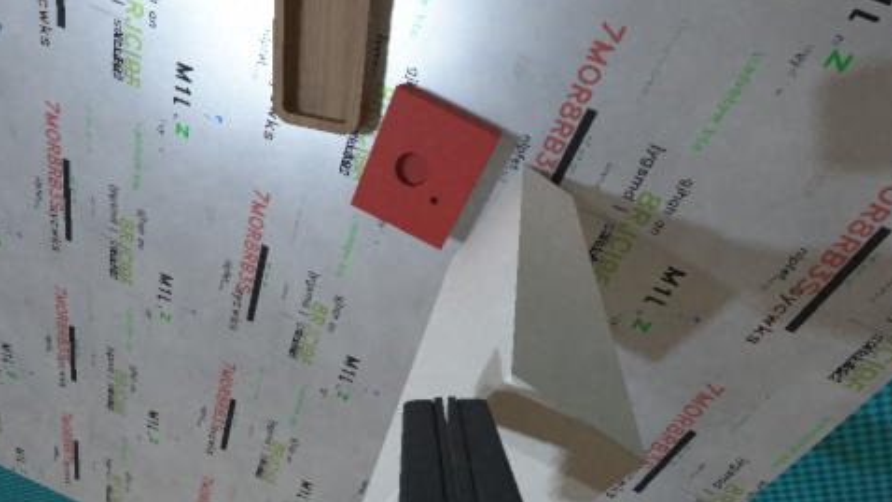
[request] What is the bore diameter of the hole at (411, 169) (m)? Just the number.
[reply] 0.020
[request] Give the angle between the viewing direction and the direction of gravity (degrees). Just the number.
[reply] 25
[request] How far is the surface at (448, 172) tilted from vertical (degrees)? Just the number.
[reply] 90
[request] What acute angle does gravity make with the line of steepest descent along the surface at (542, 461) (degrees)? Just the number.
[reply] 90
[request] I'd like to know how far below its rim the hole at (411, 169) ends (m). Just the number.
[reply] 0.007
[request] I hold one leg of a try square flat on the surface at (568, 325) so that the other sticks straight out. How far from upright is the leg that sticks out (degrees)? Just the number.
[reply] 90
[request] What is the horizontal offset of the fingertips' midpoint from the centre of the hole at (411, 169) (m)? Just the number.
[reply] 0.049
